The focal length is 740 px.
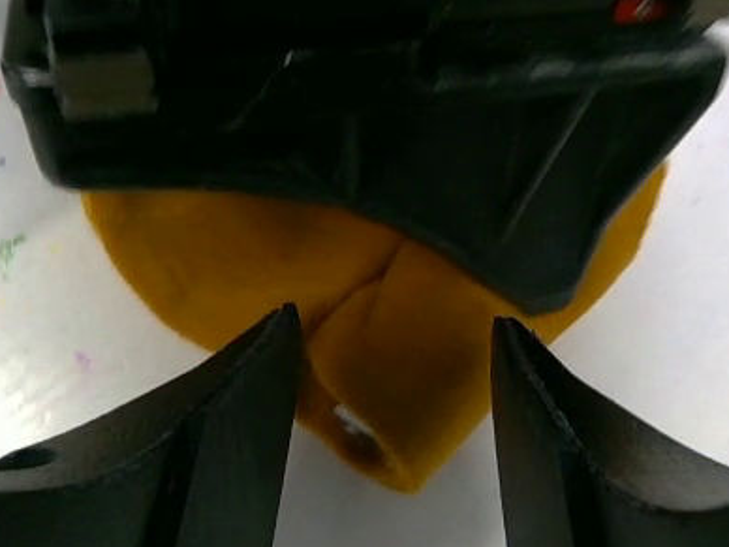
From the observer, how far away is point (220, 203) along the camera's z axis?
0.17m

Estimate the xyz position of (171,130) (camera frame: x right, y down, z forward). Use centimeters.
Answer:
(-2.3, -1.8, 9.1)

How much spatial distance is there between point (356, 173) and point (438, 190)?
0.02 metres

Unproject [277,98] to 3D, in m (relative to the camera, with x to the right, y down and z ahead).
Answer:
(-0.011, -0.022, 0.091)

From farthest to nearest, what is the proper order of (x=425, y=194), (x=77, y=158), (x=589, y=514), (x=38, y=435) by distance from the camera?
(x=38, y=435) > (x=425, y=194) > (x=77, y=158) > (x=589, y=514)

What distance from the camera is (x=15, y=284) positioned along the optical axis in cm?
17.1

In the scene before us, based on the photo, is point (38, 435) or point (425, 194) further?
point (38, 435)

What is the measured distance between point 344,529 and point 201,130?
116mm

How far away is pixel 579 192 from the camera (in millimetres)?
140

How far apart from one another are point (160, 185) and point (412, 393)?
76 mm

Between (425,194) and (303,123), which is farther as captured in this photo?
(425,194)

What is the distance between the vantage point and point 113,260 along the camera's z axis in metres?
0.17

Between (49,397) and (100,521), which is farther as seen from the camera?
(49,397)

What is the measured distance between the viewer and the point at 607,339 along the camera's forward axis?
20.3 centimetres

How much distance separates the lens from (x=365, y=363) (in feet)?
0.51

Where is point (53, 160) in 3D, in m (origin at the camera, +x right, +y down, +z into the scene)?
(-0.037, -0.014, 0.090)

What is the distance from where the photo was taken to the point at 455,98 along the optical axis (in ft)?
0.32

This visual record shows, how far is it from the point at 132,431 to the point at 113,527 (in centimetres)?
2.4

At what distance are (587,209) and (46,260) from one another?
12.1 cm

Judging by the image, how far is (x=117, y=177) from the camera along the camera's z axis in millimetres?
94

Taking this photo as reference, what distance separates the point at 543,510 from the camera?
8.6 cm

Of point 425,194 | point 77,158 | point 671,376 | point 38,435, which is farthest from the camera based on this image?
point 671,376

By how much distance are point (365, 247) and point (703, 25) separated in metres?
0.09
